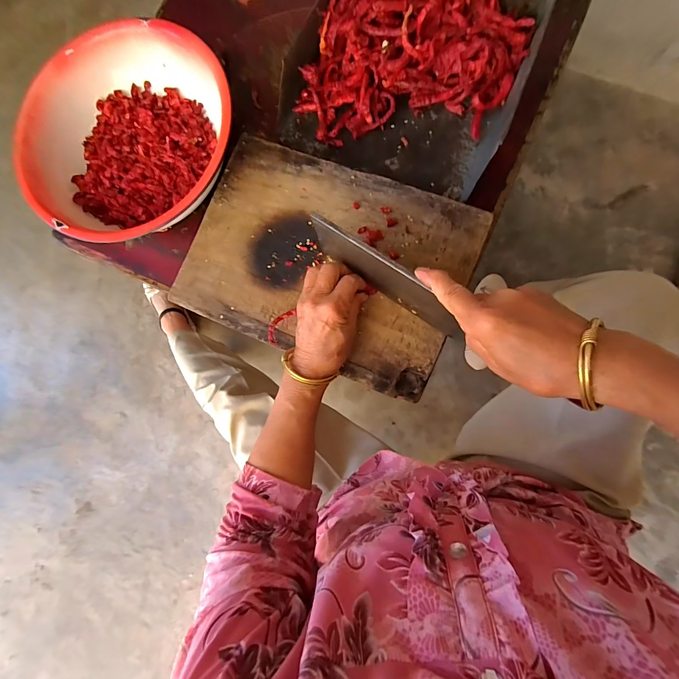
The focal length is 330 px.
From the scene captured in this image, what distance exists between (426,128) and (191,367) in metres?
0.597

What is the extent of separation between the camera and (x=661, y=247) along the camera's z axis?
0.783 m

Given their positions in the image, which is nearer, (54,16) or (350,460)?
(350,460)

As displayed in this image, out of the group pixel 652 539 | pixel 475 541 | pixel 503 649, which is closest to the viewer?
pixel 503 649

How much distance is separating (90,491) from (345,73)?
1119mm

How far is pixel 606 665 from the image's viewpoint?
0.169 meters

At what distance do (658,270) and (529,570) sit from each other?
0.894m

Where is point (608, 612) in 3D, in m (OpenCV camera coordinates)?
(0.149, 0.151, 0.186)

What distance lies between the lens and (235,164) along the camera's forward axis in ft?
1.405

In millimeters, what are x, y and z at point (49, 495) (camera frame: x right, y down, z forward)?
(-789, 422, 888)

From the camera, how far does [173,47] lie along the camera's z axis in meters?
0.421

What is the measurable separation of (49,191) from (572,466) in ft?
2.357

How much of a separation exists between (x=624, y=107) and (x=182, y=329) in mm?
1212

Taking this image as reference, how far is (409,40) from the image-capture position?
1.324 ft

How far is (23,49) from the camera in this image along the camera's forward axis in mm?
999

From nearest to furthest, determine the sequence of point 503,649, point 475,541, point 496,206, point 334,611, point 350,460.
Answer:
point 503,649
point 334,611
point 475,541
point 496,206
point 350,460

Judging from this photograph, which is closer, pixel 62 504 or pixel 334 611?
pixel 334 611

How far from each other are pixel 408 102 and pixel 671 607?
53.9 cm

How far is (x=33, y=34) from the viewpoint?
0.990 metres

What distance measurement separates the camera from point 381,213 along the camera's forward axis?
40.4 centimetres

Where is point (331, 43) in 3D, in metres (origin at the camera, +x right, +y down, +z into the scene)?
(-0.010, -0.366, 0.403)

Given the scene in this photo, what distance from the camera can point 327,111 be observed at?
442 millimetres
